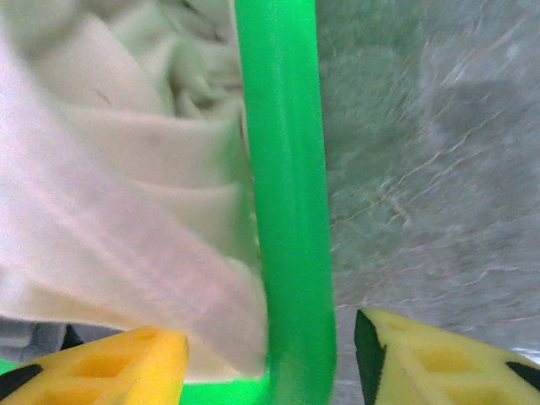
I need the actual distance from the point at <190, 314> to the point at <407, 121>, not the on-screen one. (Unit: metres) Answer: Around 0.120 meters.
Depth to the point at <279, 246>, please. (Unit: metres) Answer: Around 0.064 meters.
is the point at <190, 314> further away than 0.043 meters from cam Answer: Yes.
